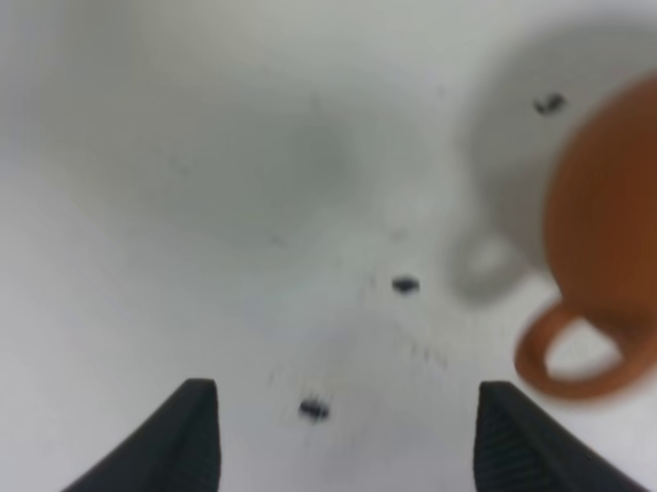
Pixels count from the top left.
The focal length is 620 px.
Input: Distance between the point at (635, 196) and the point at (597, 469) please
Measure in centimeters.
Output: 8.5
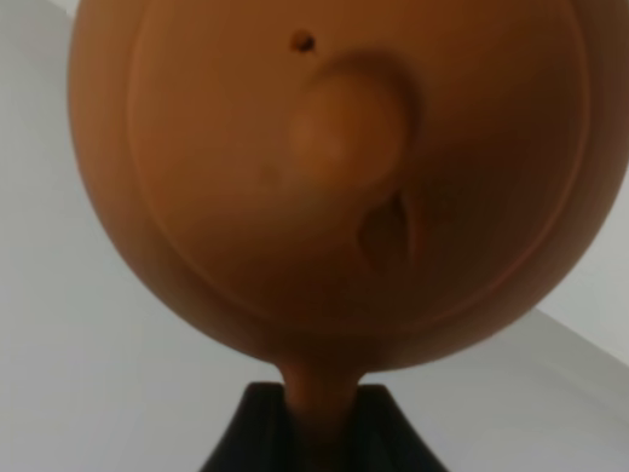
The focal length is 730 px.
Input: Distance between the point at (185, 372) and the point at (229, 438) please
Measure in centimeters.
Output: 31.8
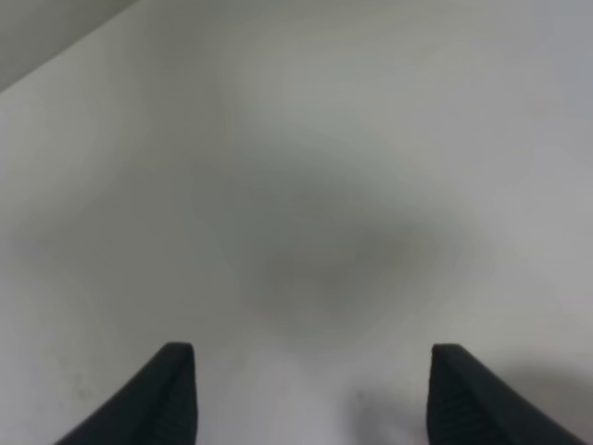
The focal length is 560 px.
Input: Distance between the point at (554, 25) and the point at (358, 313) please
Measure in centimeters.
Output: 13.3
